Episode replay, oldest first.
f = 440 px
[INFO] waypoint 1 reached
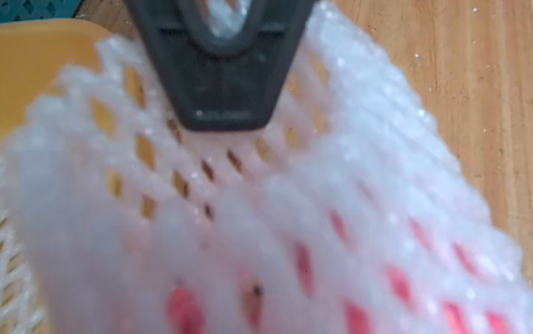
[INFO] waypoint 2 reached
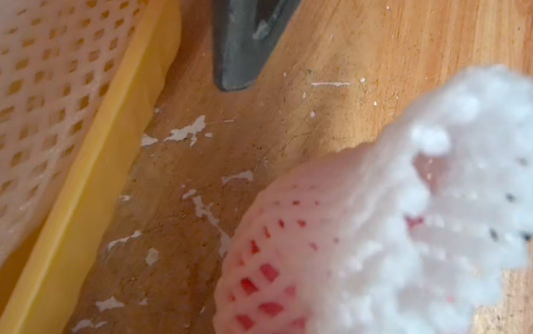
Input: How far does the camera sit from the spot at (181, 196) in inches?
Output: Its depth is about 9.4 inches.
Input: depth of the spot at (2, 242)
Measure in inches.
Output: It's 8.5 inches away.
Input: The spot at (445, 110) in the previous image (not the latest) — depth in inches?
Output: About 7.4 inches from the camera.
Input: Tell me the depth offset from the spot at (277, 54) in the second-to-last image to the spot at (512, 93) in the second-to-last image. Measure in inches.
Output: Roughly 4.2 inches farther from the camera.
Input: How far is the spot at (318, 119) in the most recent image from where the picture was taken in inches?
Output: Depth: 9.8 inches.
